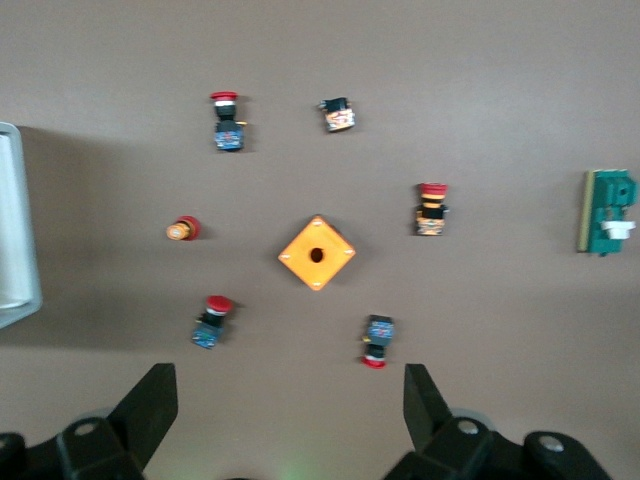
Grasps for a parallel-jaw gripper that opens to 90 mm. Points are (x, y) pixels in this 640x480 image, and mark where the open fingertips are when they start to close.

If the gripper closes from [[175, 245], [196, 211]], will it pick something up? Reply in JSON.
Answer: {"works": true}

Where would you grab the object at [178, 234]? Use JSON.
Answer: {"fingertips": [[183, 205], [188, 253]]}

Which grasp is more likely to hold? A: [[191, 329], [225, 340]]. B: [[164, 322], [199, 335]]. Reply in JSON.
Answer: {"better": "A", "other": "finger_hits_object"}

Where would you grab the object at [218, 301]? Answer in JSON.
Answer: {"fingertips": [[195, 312], [230, 326]]}

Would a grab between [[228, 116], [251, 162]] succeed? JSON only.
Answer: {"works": false, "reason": "finger_hits_object"}

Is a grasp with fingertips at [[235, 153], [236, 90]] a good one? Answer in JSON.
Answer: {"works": true}

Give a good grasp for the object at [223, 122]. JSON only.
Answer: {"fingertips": [[212, 124], [248, 120]]}

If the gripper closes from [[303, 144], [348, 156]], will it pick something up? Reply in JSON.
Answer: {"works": false, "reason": "misses"}

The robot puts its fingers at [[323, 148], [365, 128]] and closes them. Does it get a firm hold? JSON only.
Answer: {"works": false, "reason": "slips"}

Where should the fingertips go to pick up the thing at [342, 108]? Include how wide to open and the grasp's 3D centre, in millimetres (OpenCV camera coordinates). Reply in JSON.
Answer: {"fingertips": [[318, 119], [357, 110]], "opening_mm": 58, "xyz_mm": [21, -184, 550]}

